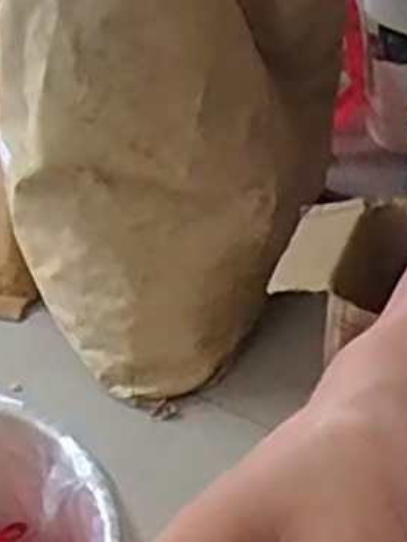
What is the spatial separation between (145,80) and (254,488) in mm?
819

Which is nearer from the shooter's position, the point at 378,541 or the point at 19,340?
the point at 378,541

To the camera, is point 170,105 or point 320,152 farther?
point 320,152

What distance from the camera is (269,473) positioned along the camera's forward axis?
0.205 metres

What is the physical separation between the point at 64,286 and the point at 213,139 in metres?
0.248

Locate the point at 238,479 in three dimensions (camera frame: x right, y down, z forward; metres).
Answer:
(0.008, 0.045, 0.206)

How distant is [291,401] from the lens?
109.2 cm

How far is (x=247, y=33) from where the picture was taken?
3.292ft

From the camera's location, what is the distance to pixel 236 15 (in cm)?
98.7

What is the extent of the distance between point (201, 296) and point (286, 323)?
0.355 ft

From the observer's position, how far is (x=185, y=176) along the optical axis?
3.426 feet

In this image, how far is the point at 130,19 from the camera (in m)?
0.949

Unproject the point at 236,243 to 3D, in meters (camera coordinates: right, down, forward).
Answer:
(0.038, -0.031, 1.082)

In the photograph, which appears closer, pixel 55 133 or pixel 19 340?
pixel 55 133

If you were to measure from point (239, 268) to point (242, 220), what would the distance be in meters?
0.056

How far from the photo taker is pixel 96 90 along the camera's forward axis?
99.0 centimetres

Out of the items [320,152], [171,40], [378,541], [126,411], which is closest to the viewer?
[378,541]

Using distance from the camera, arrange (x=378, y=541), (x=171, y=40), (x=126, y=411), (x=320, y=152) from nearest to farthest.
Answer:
1. (x=378, y=541)
2. (x=171, y=40)
3. (x=126, y=411)
4. (x=320, y=152)

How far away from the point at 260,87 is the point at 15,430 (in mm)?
568

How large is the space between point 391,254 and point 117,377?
475 mm

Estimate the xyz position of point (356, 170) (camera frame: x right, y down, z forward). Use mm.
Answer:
(228, -150, 1417)

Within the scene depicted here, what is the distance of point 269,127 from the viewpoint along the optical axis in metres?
1.060

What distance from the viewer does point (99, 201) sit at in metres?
1.037
